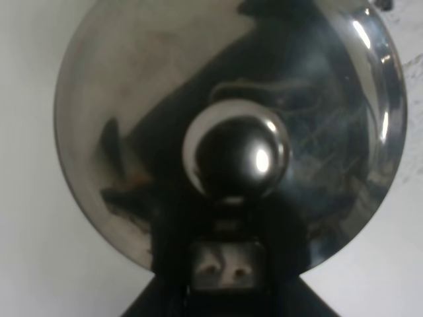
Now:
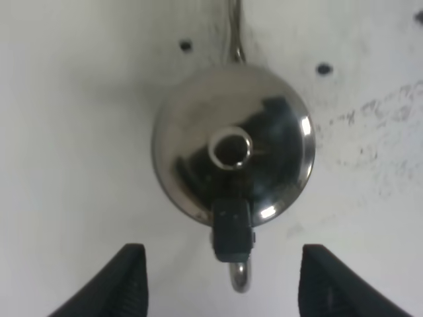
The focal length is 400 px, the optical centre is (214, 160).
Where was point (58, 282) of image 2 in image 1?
out of view
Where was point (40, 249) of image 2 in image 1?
out of view
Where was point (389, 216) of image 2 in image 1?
[366, 240]
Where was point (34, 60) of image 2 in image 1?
out of view
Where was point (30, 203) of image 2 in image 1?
out of view
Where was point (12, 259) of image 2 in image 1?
out of view
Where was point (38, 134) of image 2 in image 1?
out of view
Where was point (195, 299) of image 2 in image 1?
out of view
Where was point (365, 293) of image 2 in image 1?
on the gripper
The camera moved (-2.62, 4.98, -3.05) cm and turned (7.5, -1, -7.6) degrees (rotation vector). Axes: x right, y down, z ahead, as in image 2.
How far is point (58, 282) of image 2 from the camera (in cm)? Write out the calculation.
Same point in image 1: out of view, so can't triangulate
Depth: about 25.3 cm
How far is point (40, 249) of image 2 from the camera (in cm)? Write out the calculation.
Same point in image 1: out of view, so can't triangulate
Depth: about 25.5 cm
